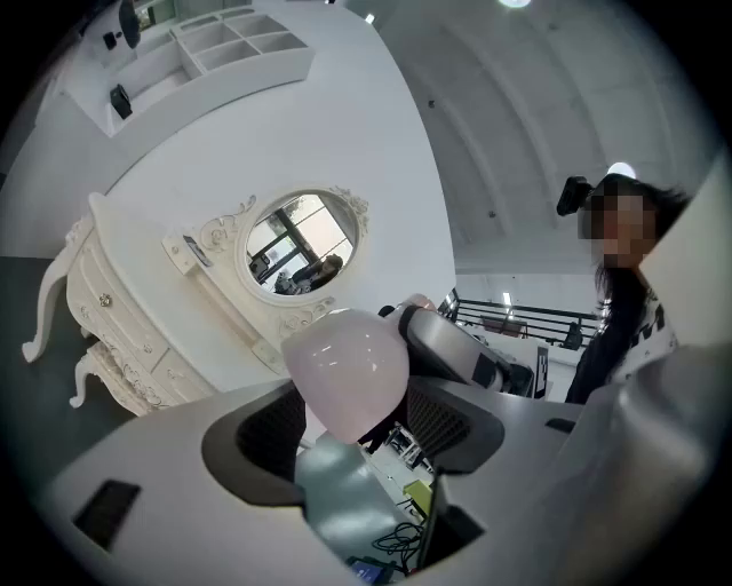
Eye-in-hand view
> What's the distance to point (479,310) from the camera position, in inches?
Maybe 121.3 inches.
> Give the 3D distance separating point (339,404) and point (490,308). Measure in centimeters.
It comes to 427.5 centimeters.
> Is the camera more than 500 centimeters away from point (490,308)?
No.
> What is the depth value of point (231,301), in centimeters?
Somewhere near 53.4 centimeters.
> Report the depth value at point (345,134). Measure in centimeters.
Point (345,134) sits about 77.5 centimeters away.
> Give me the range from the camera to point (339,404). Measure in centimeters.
Estimated at 7.5 centimeters.
